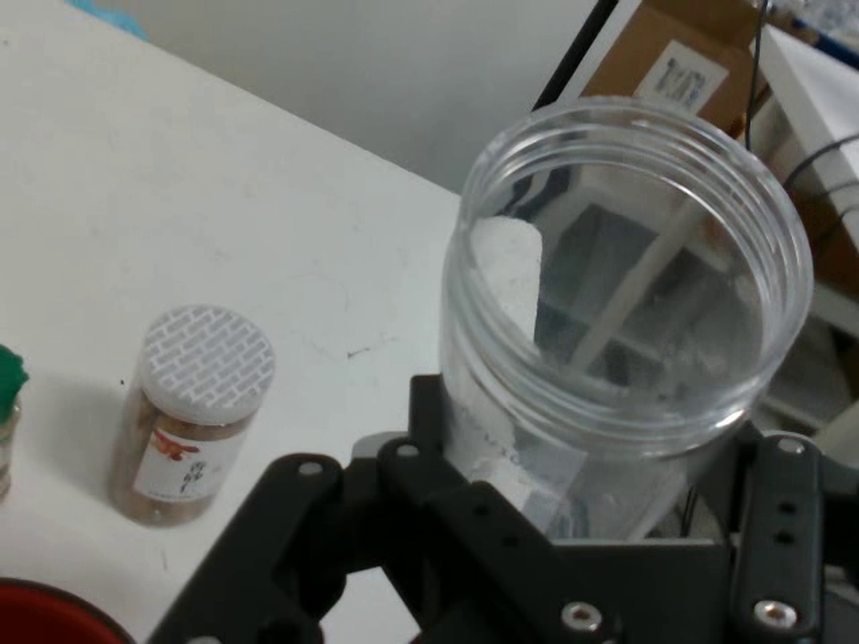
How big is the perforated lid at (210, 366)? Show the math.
True size ≈ 6.1 cm
Edge pixels: (142, 349), (269, 381)
Size in the image = √((269 - 142)² + (381 - 349)²) = 131 px
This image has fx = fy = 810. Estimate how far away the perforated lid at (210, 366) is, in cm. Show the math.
Depth = focal length · true size / size in the image = 810 · 6.1 / 131 = 37.7 cm
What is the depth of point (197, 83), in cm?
74.4
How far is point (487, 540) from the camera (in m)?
0.108
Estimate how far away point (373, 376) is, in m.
0.595
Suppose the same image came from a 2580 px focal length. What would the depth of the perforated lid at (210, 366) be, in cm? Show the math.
Depth = focal length · true size / size in the image = 2580 · 6.1 / 131 = 120.1 cm
